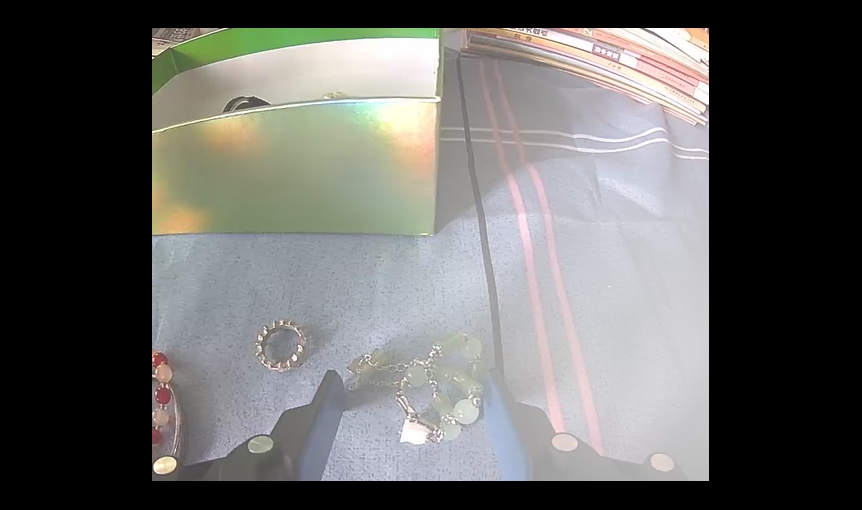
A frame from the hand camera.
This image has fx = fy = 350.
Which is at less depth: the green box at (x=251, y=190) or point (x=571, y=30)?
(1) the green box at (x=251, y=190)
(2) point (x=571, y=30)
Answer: 1
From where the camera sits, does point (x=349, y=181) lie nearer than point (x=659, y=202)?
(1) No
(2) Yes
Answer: 2
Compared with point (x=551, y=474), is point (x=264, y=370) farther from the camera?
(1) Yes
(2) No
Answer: 1
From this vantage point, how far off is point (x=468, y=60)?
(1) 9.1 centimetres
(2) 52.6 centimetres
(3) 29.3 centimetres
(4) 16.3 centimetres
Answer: 3
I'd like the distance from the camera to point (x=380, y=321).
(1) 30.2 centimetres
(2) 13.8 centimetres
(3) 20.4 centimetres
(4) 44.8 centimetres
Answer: 2
